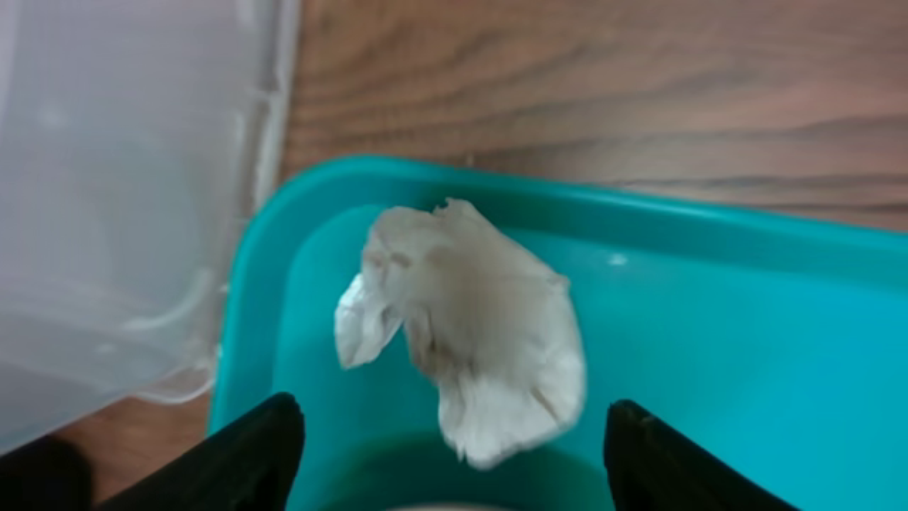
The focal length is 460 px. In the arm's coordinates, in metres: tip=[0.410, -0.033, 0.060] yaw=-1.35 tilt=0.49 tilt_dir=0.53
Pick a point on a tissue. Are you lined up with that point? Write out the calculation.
Tissue: pixel (451, 283)
Going straight down, the gripper lands at: (463, 394)
Gap right in the image: about -0.001 m
Gap up in the image: about 0.028 m
Image right, in the arm's axes = (cos(yaw), sin(yaw)) = (cos(-1.35), sin(-1.35)) = (0.219, -0.976)
Image up, in the arm's axes = (-sin(yaw), cos(yaw)) = (0.976, 0.219)
Move = gap right * image right + gap up * image up = -0.001 * (0.219, -0.976) + 0.028 * (0.976, 0.219) = (0.027, 0.007) m
Goal = tip + move = (0.410, -0.033) + (0.027, 0.007) = (0.437, -0.026) m
Length of the move = sqrt(0.027^2 + 0.007^2) = 0.028 m
Lined up (within 0.02 m)? 0.028 >= 0.02, so no
